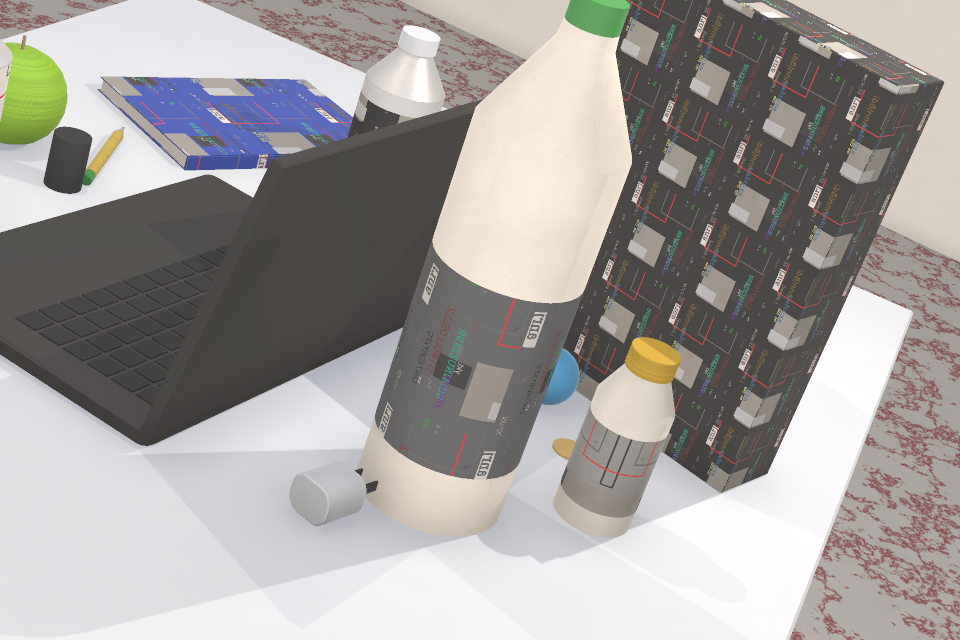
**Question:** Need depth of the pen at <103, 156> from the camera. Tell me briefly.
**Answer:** 49.7 inches.

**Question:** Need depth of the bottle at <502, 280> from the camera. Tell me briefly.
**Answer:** 35.7 inches.

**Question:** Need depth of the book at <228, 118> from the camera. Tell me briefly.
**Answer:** 54.7 inches.

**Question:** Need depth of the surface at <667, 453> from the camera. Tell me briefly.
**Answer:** 45.0 inches.

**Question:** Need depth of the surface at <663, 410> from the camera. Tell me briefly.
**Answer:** 39.4 inches.

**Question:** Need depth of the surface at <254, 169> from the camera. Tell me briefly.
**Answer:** 53.0 inches.

